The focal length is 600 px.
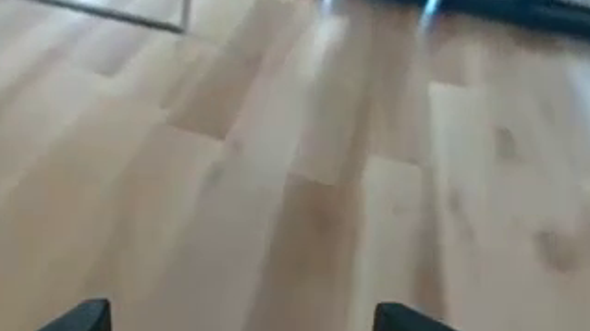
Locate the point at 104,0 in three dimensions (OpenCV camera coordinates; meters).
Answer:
(-0.169, -0.146, 0.527)

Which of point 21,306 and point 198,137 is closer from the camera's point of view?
point 21,306

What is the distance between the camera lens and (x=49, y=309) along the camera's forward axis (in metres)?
0.233

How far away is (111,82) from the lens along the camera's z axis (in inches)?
16.00

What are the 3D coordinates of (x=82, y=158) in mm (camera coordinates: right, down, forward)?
(-119, -5, 325)

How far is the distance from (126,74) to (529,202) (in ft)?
0.906

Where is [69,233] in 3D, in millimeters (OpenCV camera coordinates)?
(-108, 32, 273)

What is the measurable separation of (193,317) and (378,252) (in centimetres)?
11.0

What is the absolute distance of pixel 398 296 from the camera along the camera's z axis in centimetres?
29.1

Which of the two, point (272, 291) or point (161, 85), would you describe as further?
point (161, 85)

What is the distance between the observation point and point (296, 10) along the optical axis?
1.962ft

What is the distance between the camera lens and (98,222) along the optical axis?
284mm

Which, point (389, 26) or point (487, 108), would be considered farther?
point (389, 26)

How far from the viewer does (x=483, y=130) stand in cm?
46.2

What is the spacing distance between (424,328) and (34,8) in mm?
479

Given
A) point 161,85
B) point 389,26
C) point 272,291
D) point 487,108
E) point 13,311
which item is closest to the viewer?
point 13,311

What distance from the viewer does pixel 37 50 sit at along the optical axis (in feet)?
1.380

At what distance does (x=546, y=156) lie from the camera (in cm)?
44.6

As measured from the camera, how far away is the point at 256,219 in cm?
31.6

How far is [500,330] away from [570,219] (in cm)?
12.5

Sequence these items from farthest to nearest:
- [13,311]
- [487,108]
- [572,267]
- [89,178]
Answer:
[487,108]
[572,267]
[89,178]
[13,311]

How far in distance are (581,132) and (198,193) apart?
31.8 cm

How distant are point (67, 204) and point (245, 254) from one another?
94mm
